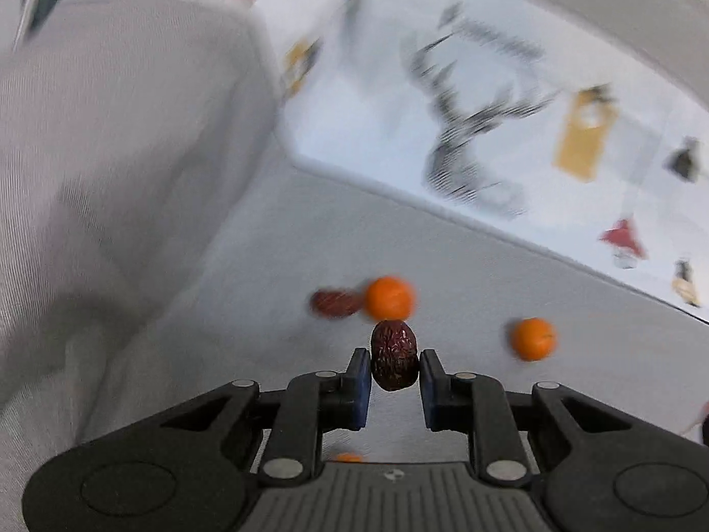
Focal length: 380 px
When the orange near x=534, y=340 is spotted after the wrinkled dark red date near x=395, y=366 during a straight side-to-side glance across the photo, toward which side, left or right, is the glance moving? Format: JSON
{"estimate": "right"}
Which direction, right or left as seen in the image, should the wrinkled dark red date near x=395, y=366 be nudged to get it closer to the orange near x=534, y=340? Format: JSON
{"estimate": "right"}
With only the camera's flash lighting them and equally reflective surfaces, which should I tell someone will look brighter, the wrinkled dark red date near x=395, y=366 or the orange near x=534, y=340? Format: JSON
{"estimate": "the wrinkled dark red date"}
